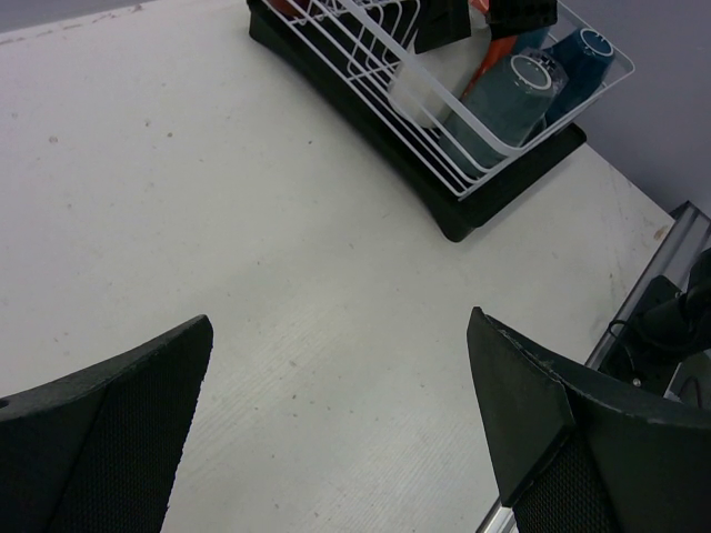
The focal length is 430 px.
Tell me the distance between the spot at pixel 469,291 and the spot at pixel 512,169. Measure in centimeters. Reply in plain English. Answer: The actual distance between the spot at pixel 469,291 and the spot at pixel 512,169 is close to 17.6 cm.
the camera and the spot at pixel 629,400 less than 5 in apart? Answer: Yes.
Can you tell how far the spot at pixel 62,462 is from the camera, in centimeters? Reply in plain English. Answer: In camera coordinates, the spot at pixel 62,462 has a depth of 8.1 cm.
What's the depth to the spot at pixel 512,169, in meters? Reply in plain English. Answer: The spot at pixel 512,169 appears at a camera distance of 0.543 m.
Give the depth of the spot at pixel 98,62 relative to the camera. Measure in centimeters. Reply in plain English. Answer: From where the picture was taken, the spot at pixel 98,62 is about 48.6 cm away.
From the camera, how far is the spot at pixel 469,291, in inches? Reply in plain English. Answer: In this image, the depth of the spot at pixel 469,291 is roughly 19.1 in.
